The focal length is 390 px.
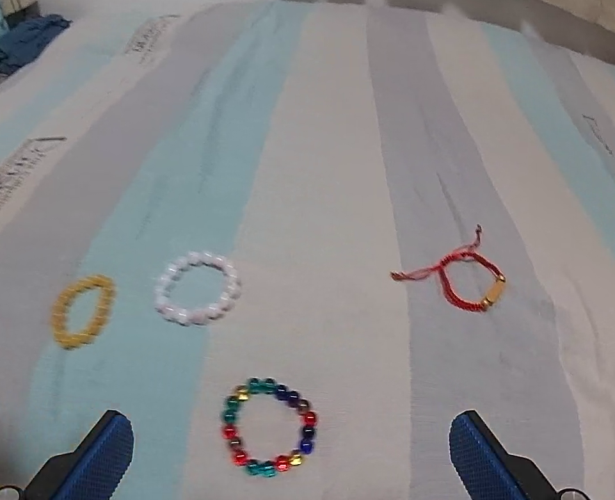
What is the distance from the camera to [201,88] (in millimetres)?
617

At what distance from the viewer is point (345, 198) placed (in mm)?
405

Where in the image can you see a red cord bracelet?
[466,282]

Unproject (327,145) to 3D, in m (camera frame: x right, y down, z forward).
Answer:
(0.026, -0.131, 0.482)

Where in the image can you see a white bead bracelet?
[198,287]

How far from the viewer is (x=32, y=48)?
2.773 ft

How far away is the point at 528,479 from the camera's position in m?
0.07

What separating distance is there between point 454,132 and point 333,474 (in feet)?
1.60

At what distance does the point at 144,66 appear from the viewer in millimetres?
723

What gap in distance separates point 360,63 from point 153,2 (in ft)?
2.45

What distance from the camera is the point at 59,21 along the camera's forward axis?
907 mm

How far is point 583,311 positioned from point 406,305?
188mm

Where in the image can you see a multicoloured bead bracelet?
(271, 429)

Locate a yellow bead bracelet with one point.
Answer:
(83,310)

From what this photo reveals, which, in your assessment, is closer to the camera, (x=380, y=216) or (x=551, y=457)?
(x=551, y=457)

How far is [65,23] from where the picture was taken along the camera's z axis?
0.92 m

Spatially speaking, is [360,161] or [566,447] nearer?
[566,447]

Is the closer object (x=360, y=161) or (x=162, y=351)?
(x=162, y=351)

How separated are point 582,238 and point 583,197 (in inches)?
4.28

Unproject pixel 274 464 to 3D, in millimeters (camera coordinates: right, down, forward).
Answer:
(-20, 132, 218)

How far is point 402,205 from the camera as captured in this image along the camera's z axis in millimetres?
400
